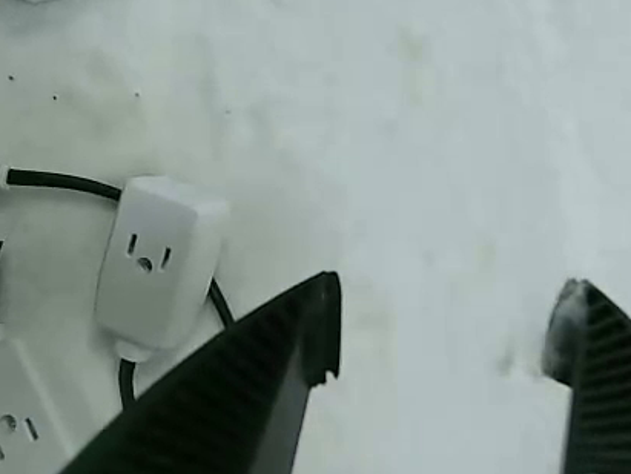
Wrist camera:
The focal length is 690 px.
farther from camera (the surface at x=175, y=212 vs the surface at x=118, y=74): surface at x=118, y=74
depth of the surface at x=493, y=167 (millimetres): 217
the surface at x=2, y=356 camera range (millimetres): 220
